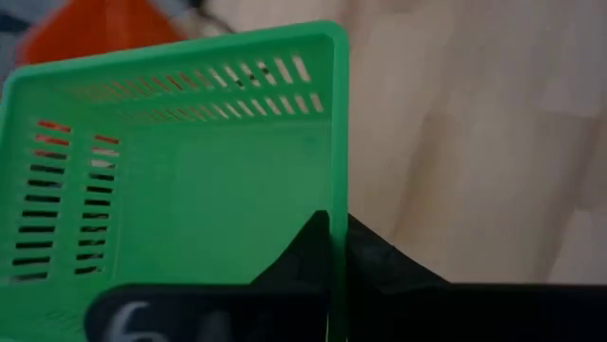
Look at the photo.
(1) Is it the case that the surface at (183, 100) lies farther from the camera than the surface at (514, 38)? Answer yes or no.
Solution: no
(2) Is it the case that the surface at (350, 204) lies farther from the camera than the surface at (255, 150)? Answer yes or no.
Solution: yes
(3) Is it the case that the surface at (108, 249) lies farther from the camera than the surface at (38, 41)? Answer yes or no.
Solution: no
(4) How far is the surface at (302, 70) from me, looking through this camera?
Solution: 0.129 m
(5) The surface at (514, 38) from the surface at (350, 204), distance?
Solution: 0.234 m
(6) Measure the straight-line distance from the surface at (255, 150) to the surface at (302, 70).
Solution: 0.061 m
